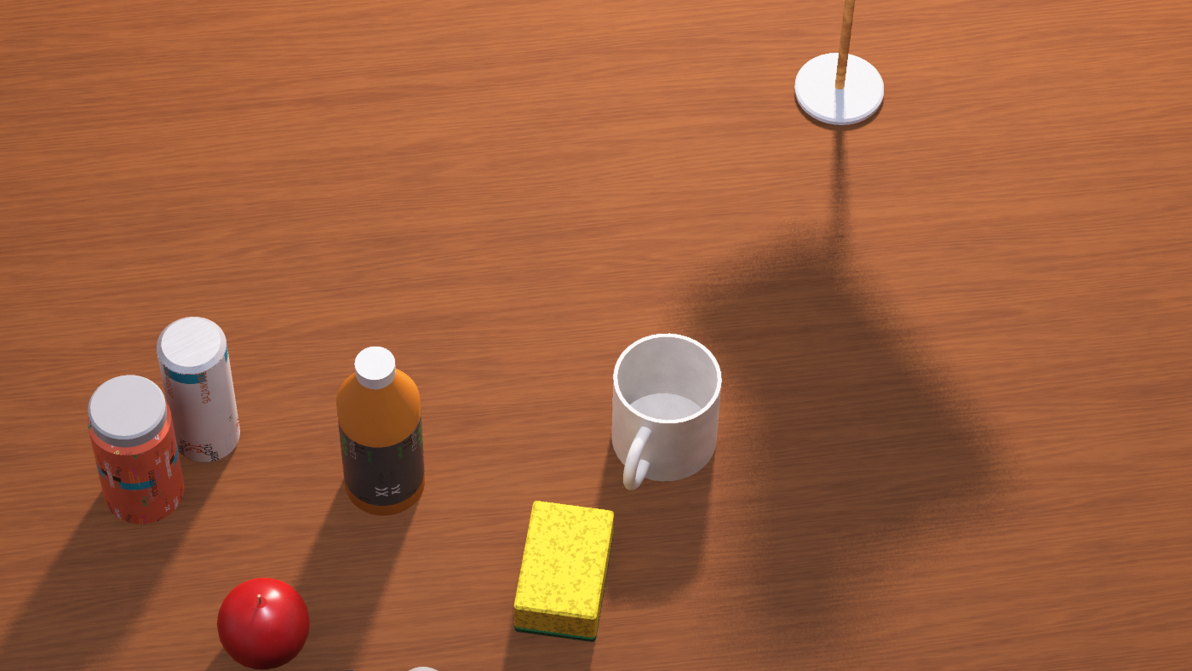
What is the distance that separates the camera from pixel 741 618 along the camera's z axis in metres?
2.358

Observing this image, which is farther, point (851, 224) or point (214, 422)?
point (851, 224)

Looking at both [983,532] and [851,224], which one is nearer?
[983,532]

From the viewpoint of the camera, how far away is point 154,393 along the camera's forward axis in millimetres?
2318

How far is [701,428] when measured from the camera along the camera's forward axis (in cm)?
238.2

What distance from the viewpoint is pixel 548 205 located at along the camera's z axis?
2581mm

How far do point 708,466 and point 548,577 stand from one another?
0.595 feet

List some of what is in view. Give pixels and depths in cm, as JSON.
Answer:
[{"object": "sponge", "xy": [564, 571], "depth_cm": 233.6}, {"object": "mug", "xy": [665, 408], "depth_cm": 246.2}]

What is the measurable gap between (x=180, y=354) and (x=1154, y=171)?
2.800 feet

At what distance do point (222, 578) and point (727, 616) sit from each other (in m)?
0.391

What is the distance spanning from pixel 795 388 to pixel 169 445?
0.508 metres

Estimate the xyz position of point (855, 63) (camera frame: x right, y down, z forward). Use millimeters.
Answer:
(225, -236, 2663)

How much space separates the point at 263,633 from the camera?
2280 millimetres

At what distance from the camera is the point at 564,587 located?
7.637 ft

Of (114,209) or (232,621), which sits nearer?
(232,621)

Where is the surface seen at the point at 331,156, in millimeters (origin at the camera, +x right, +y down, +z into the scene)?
(-225, -152, 2608)

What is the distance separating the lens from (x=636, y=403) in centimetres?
246.4

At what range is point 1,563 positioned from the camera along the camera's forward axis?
2378mm
